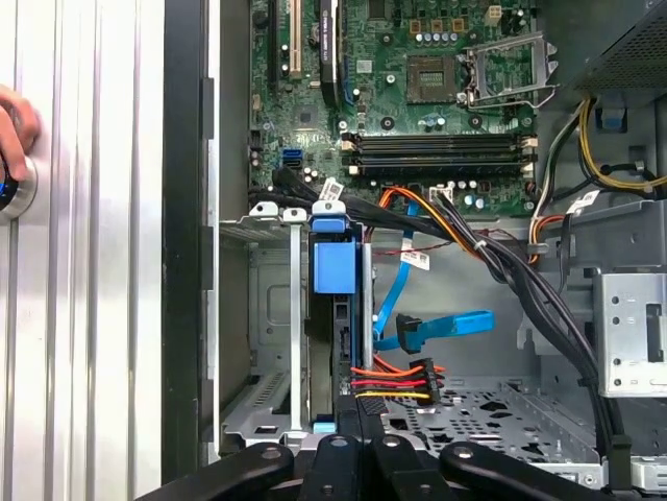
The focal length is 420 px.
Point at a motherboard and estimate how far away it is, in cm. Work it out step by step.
Location: (417, 94)
Opposite edges: (250, 105), (535, 110)
Span in the image = √((535 − 250)² + (110 − 105)²) = 285 px
Actual span ≈ 24.3 cm
Depth = focal length × actual span / span in the image = 420 × 24.3 / 285 = 35.8 cm
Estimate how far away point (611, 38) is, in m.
0.258
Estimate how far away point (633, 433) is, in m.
0.221
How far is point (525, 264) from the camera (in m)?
0.282
